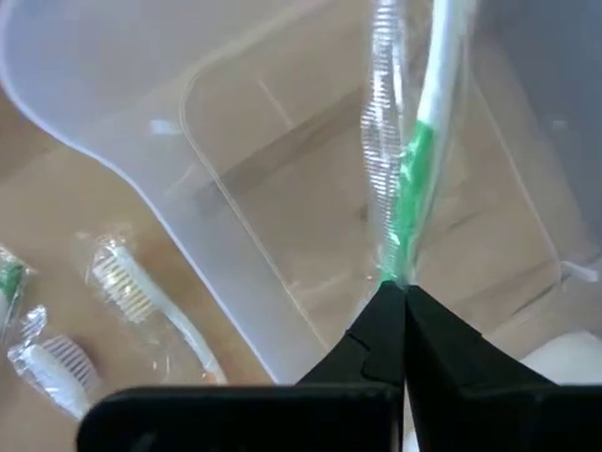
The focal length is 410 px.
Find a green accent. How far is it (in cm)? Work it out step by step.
Location: (6, 281)
Endpoints: (2, 291), (24, 268)
Size in pixels = √((24 − 2)² + (291 − 268)²) = 32 px
Actual size ≈ 1.4 cm
Distance = focal length × actual size ÷ size in pixels = 410 × 1.4 ÷ 32 = 17.9 cm
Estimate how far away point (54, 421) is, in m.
0.200
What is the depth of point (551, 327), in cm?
22.1
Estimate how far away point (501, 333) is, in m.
0.220
